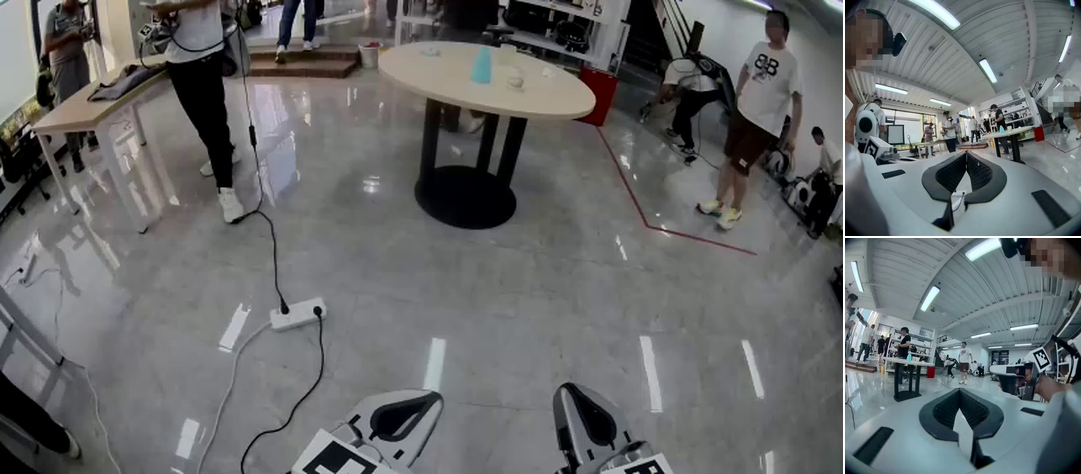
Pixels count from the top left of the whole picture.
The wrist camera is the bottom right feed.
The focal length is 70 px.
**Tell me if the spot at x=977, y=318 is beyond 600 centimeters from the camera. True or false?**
false

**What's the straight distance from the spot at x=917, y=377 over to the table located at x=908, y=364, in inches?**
17.0

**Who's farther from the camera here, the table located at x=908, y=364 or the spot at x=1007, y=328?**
spot at x=1007, y=328

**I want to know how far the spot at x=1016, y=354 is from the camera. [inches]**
214.9

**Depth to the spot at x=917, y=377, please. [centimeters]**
107.9

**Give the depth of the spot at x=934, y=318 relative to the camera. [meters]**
3.129

